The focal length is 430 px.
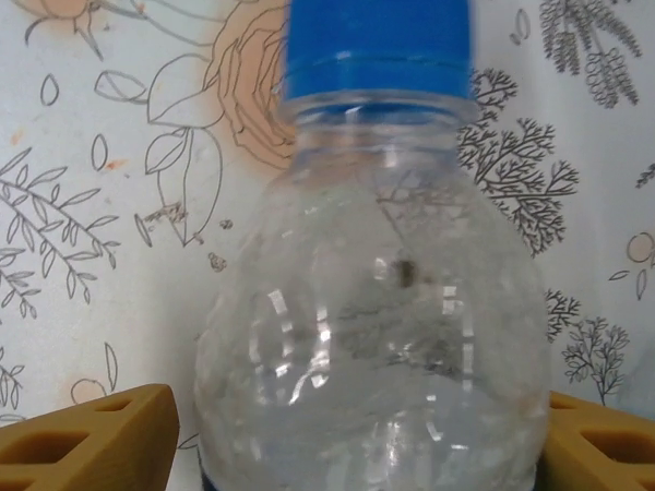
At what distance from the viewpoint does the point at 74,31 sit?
8.9 cm

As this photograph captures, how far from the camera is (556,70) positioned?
97 millimetres

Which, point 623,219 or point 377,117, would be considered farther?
point 623,219

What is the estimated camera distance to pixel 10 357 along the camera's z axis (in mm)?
99

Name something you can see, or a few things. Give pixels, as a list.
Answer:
- clear blue-capped bottle (373, 271)

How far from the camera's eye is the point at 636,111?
100 mm

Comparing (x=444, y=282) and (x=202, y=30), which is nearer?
(x=444, y=282)

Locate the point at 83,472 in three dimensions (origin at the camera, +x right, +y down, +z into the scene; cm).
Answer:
(-3.5, 3.3, 6.1)

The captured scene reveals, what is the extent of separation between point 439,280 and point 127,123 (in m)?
0.073

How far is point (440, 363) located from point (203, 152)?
0.216 feet

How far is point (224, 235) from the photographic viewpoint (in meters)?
0.098

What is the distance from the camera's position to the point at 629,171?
10.2 cm

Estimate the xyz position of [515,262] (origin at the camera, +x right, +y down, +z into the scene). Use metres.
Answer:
(0.043, 0.004, 0.098)

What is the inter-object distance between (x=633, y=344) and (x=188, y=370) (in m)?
0.113

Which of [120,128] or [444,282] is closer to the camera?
[444,282]

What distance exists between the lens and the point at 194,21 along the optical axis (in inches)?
3.54

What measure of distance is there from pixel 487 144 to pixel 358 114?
4.0 centimetres

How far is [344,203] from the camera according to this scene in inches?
3.01
